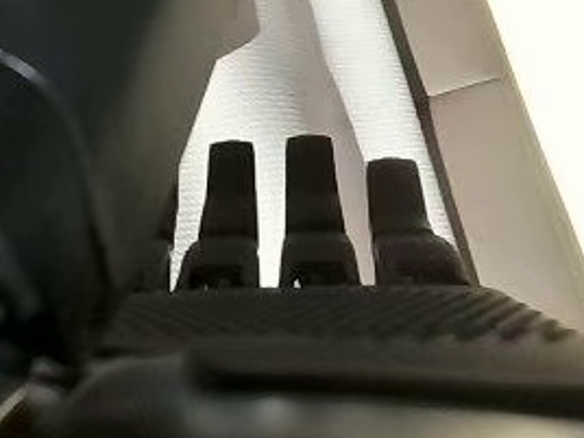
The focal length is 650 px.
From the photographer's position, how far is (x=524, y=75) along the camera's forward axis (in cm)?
68.3

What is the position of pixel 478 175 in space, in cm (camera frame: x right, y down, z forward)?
(11.7, -3.0, 43.8)

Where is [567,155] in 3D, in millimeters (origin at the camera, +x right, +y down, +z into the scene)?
(260, -64, 665)

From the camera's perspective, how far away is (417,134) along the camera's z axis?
0.423m

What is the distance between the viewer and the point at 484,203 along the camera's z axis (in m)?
0.434

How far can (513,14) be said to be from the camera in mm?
694

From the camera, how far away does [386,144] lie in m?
0.407

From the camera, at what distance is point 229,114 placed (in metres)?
0.333

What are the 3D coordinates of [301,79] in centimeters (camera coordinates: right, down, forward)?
(0.6, -8.0, 37.2)

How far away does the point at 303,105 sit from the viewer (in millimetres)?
365

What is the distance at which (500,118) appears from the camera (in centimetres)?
44.9

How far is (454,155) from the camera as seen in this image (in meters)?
0.439
